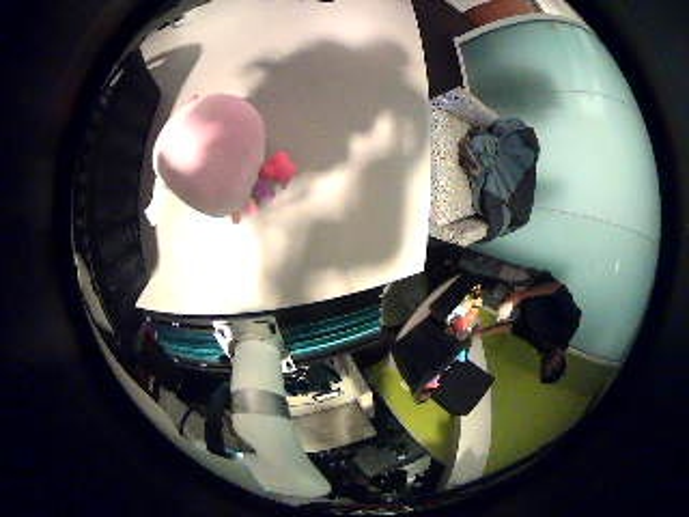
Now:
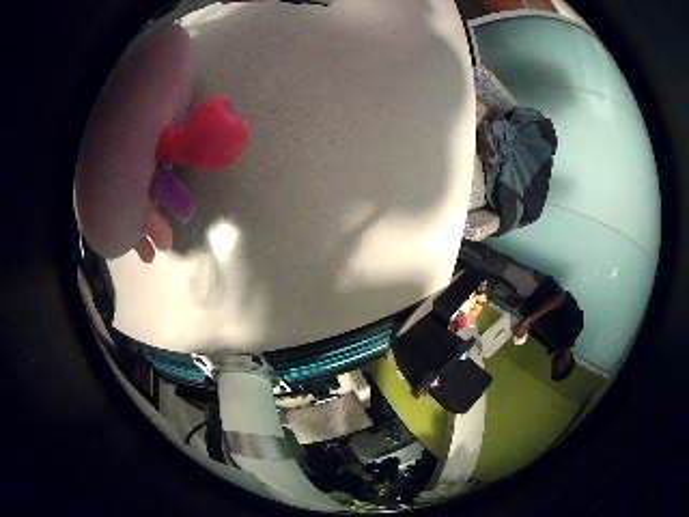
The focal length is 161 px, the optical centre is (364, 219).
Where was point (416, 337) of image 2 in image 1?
[415, 339]
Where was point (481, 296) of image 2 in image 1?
[476, 300]
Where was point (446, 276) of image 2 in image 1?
[418, 262]
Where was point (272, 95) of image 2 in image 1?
[298, 149]
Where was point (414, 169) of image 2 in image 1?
[378, 184]
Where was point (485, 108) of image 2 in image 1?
[467, 125]
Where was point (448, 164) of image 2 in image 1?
[405, 179]
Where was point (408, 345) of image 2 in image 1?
[406, 347]
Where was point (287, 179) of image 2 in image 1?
[307, 192]
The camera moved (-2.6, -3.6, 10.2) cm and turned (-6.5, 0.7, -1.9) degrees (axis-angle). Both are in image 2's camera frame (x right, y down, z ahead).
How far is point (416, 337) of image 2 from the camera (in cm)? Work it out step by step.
Same point in image 1: (415, 339)
Lens distortion: too large to triangulate
Estimated depth ≈ 72.4 cm
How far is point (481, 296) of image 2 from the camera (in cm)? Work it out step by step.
Same point in image 1: (476, 300)
Lens distortion: too large to triangulate
Estimated depth ≈ 86.6 cm
